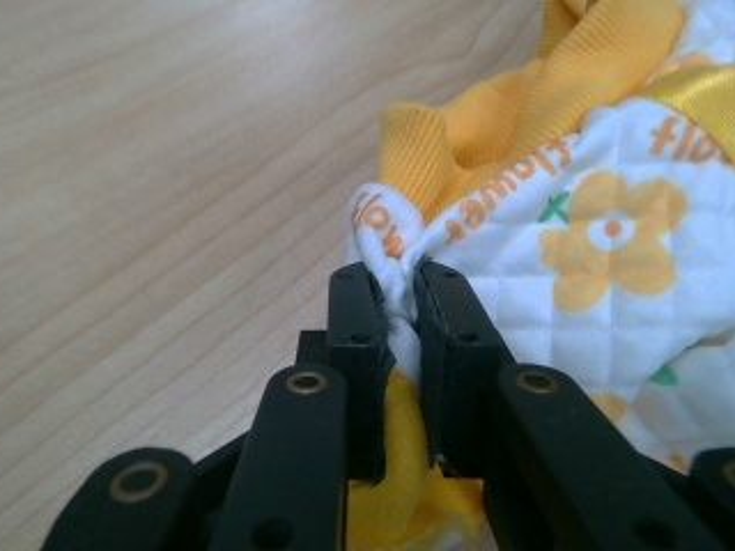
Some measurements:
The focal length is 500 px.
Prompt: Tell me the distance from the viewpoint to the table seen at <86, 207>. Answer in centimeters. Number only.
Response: 15.9

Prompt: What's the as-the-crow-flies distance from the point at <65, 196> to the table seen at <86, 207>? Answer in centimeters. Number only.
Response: 0.9

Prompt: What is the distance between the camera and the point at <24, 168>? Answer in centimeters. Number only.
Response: 16.4

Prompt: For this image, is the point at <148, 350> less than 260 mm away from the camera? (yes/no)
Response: yes

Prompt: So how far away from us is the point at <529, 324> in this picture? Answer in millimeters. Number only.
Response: 90

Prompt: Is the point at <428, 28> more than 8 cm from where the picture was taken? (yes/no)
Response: yes

